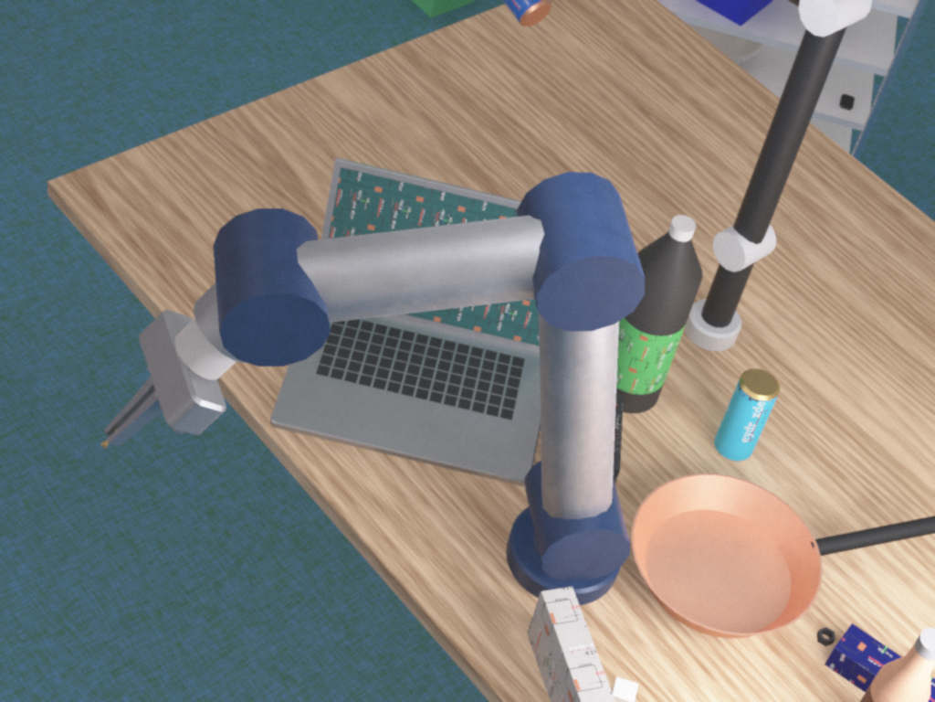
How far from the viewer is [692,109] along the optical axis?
8.821ft

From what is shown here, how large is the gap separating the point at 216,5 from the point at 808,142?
5.633ft

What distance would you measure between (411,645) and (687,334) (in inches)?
31.86

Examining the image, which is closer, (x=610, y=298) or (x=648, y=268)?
(x=610, y=298)

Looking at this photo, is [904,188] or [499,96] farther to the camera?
[904,188]

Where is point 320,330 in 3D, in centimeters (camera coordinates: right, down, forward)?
(-14.3, -2.0, 162.7)

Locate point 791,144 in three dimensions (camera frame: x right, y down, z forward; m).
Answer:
(0.401, -0.255, 2.071)

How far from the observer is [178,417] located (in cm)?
166.2

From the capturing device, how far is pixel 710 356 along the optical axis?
7.634 ft

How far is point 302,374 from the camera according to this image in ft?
7.143

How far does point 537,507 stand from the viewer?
1971 mm

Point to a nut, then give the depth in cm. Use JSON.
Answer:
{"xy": [823, 639], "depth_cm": 202.5}

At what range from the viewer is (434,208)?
2185 mm

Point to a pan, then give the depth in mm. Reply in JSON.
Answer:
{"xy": [738, 554], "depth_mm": 2099}

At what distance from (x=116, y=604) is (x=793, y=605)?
4.044ft

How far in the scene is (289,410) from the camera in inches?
83.99

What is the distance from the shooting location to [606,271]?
1585 mm

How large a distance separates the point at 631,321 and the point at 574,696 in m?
0.513

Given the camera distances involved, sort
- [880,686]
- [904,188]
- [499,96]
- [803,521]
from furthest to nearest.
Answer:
[904,188] → [499,96] → [803,521] → [880,686]
